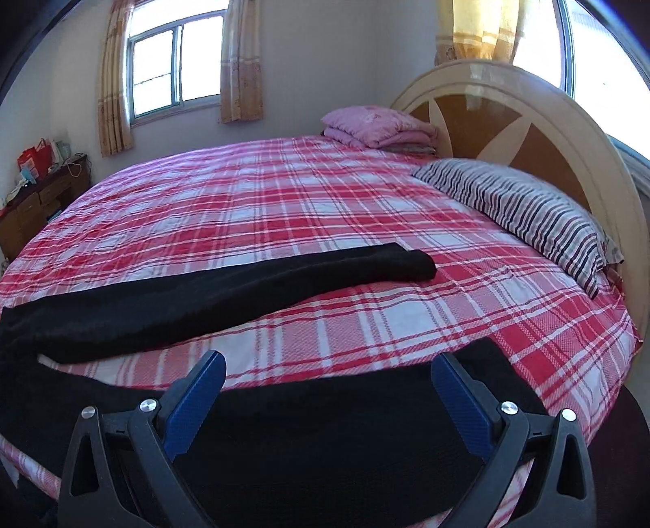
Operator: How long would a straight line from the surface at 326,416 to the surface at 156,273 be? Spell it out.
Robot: thirty-three centimetres
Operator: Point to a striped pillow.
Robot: 520,211
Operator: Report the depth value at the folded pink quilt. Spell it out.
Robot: ninety-five centimetres
